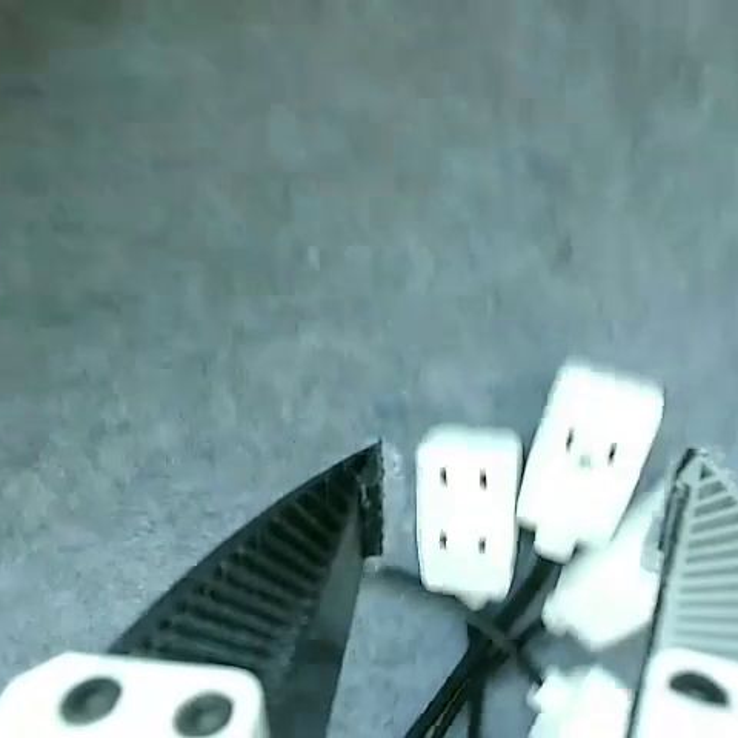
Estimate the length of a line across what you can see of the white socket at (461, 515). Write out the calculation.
Actual size ≈ 3.0 cm
Edge pixels: (416, 513), (516, 519)
Size in pixels = √((516 − 416)² + (519 − 513)²) = 100 px
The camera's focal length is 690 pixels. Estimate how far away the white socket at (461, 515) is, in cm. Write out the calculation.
Depth = focal length × actual size ÷ size in pixels = 690 × 3.0 ÷ 100 = 20.7 cm
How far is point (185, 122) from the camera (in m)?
0.23
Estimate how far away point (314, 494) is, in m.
0.11
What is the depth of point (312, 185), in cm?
22.5
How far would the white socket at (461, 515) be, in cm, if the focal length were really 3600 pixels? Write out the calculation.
Depth = focal length × actual size ÷ size in pixels = 3600 × 3.0 ÷ 100 = 108.0 cm
